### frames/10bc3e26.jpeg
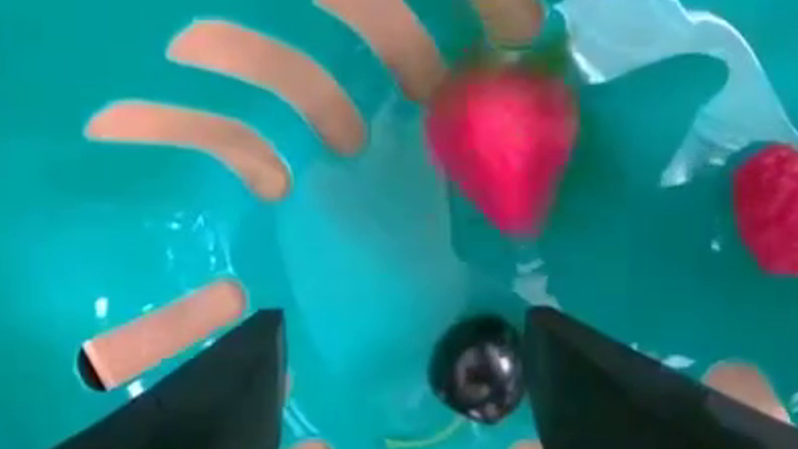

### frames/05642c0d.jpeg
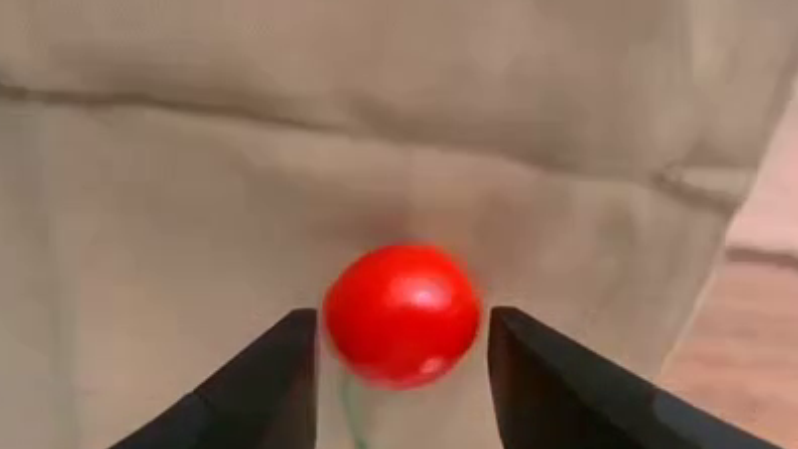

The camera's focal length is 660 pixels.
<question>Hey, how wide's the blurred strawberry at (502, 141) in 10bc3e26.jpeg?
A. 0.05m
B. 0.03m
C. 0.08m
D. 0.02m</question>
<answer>B. 0.03m</answer>
